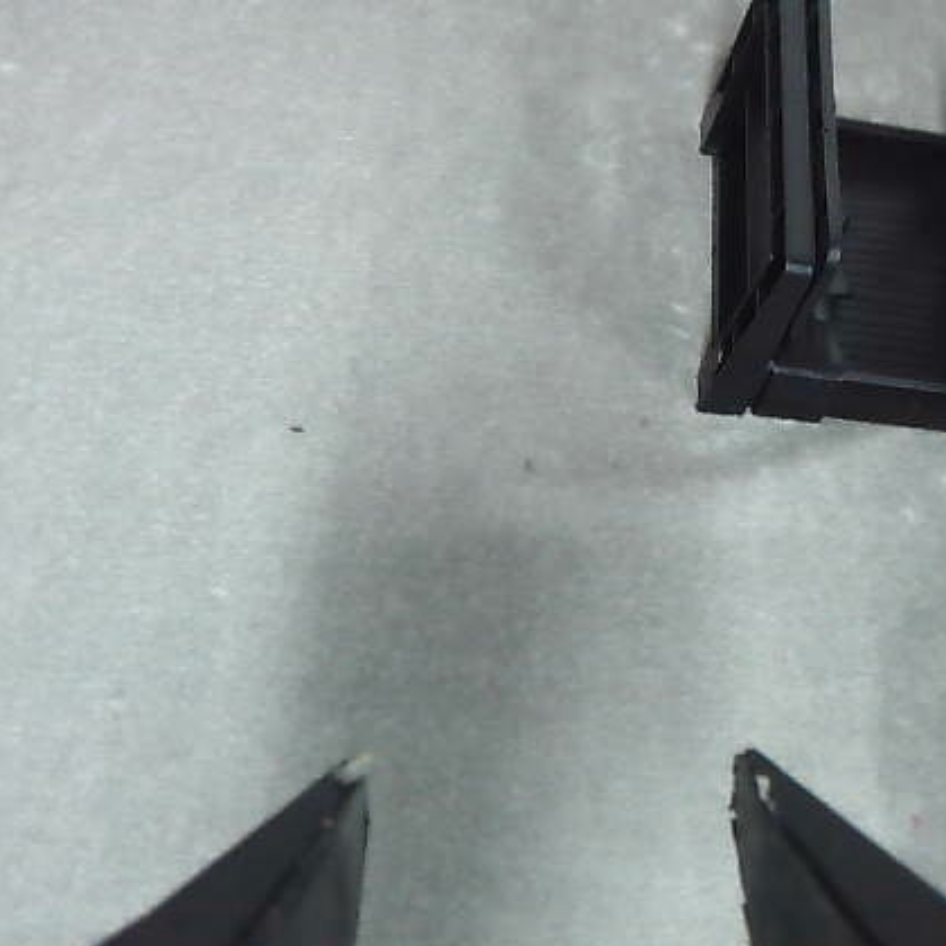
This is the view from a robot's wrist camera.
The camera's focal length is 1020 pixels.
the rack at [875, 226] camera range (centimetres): 37.0
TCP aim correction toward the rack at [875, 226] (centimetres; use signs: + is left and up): (-11.5, 4.8)
